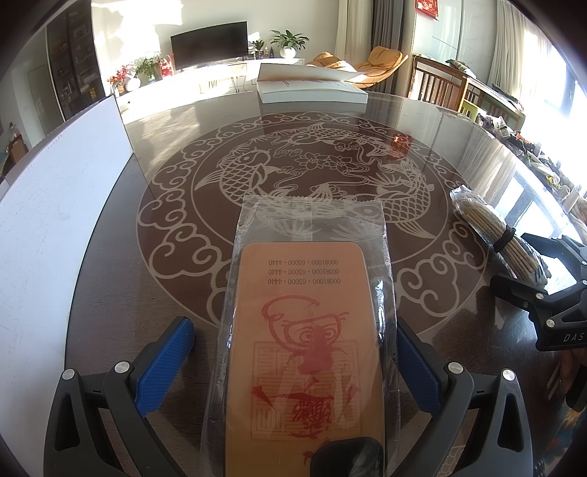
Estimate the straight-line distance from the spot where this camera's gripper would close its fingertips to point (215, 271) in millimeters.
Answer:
50

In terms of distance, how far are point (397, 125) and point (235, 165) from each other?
261mm

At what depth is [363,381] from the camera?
0.233 feet

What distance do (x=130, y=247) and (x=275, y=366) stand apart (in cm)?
14.5

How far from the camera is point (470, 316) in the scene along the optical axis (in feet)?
0.357

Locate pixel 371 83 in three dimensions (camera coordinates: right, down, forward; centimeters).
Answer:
(75.2, -151.0, 147.9)

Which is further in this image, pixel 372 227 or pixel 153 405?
pixel 372 227

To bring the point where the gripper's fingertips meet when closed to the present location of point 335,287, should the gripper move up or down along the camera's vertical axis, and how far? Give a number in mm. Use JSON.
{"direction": "up", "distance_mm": 20}

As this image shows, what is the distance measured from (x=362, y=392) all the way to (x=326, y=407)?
0.048ft

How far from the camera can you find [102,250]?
144mm

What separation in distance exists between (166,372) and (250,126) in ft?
0.941

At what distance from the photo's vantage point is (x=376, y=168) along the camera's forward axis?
20.0 cm

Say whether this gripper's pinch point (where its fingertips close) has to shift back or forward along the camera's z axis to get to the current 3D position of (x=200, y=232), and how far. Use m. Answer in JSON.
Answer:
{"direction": "forward", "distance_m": 0.022}

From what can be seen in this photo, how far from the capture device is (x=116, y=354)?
0.097m

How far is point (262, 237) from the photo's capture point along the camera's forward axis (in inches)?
4.47

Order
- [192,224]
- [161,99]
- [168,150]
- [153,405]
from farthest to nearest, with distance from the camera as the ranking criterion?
[161,99], [168,150], [192,224], [153,405]

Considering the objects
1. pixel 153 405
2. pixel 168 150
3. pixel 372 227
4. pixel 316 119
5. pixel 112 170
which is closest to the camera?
pixel 153 405

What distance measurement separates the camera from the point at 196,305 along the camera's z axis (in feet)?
0.393

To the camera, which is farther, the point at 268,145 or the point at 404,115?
the point at 404,115

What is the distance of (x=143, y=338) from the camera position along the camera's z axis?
106mm

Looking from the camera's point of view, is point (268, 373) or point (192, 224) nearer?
point (268, 373)

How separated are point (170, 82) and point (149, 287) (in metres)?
2.707

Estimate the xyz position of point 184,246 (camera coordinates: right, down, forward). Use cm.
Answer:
(-7.2, -0.5, 14.5)

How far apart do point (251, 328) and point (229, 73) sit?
265.2 cm

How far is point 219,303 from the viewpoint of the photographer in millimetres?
121

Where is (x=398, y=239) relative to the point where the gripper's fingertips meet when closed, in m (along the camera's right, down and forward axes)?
(0.080, -0.045, 0.017)

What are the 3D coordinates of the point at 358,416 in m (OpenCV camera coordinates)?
(0.025, 0.058, 0.062)
